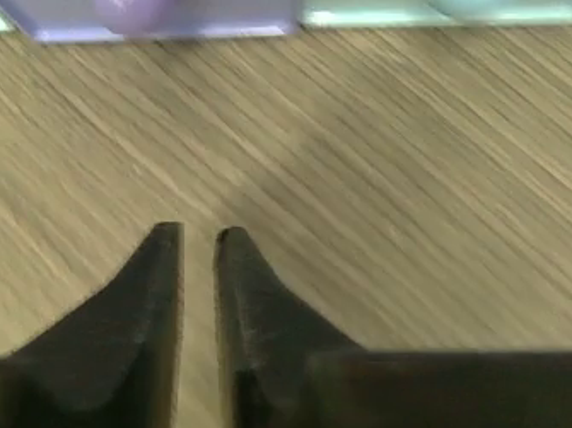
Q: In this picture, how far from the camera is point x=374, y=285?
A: 189 millimeters
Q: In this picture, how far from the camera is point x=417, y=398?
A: 35 millimeters
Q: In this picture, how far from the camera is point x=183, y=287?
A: 190 millimeters
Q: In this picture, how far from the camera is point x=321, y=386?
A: 40 millimeters
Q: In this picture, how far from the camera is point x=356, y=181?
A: 192 millimeters
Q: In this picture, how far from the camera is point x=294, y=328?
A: 93 millimeters
